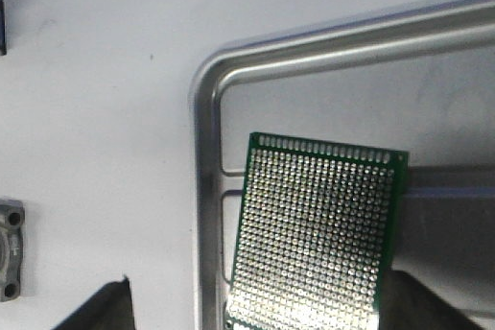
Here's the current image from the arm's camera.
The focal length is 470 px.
Lining my fingers up with the circuit board near 320,202 takes a sideways move of 0.9 in to the right.
Lining my fingers up with the tray near 448,83 takes a sideways move of 2.3 in to the right.
Projected onto the approach axis, the distance from the fingertips to the circuit board near 320,202 comes to 2.3 in.
